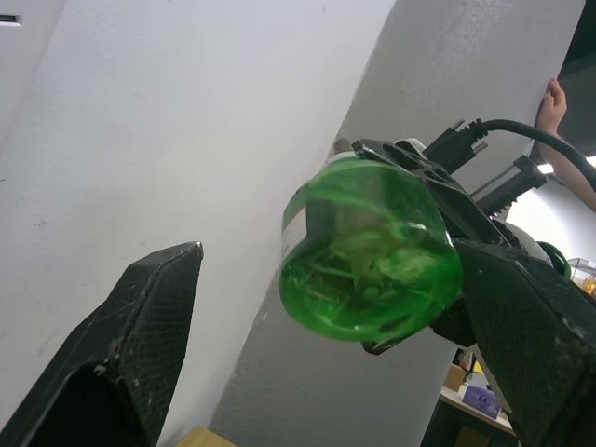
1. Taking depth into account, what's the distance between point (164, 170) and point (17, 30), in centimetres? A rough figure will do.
15 centimetres
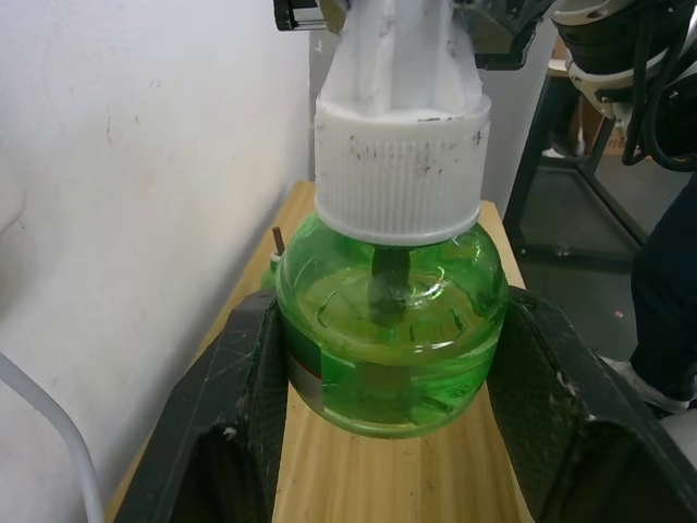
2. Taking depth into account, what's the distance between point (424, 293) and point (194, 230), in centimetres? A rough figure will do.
33 centimetres
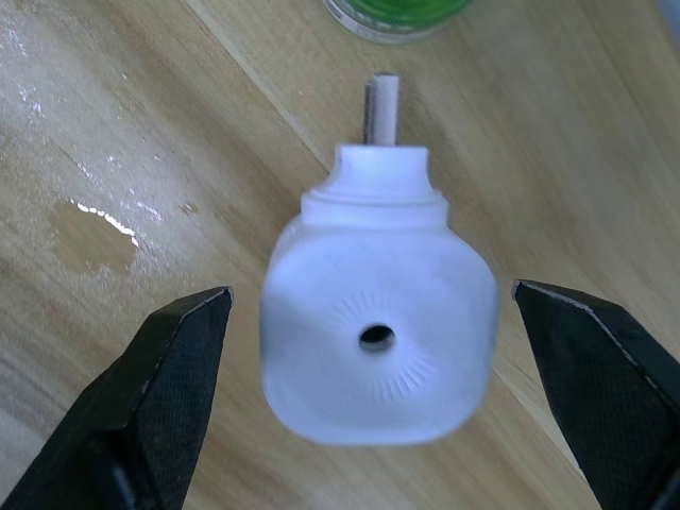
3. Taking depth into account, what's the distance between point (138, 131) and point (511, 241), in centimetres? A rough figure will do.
12 centimetres
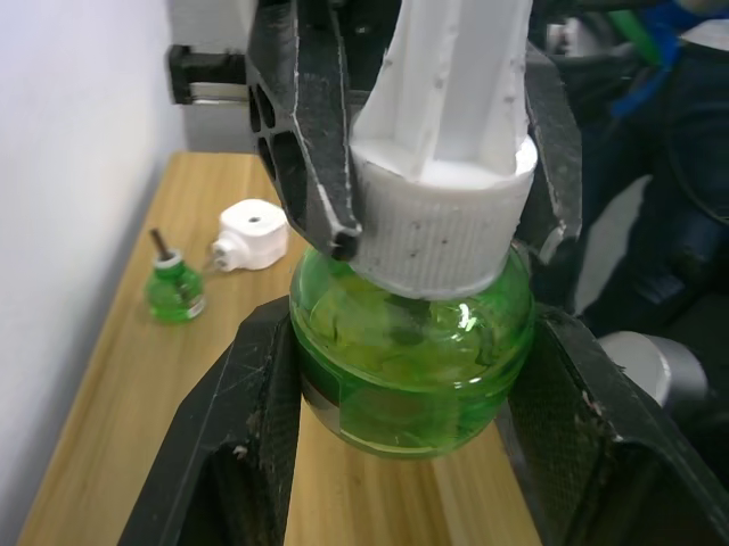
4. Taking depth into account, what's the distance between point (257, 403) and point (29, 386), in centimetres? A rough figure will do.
31 centimetres
